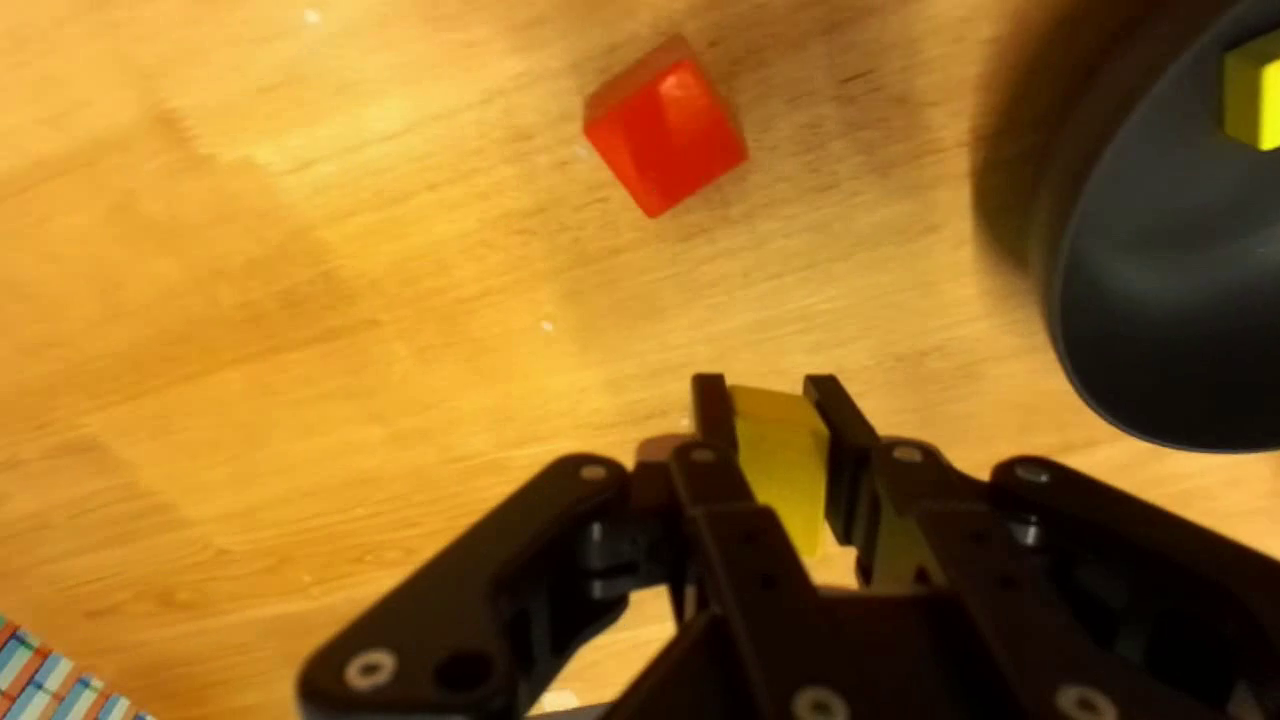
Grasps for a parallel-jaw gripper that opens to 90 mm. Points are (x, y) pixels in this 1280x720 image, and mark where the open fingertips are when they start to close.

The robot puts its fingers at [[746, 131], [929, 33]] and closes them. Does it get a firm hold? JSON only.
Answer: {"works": false, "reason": "finger_hits_object"}

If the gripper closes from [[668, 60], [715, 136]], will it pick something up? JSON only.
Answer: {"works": false, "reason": "too_narrow"}

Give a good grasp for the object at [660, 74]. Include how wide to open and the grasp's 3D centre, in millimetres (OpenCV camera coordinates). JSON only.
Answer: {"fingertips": [[588, 168], [746, 63]], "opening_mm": 60, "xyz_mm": [7, -78, 234]}

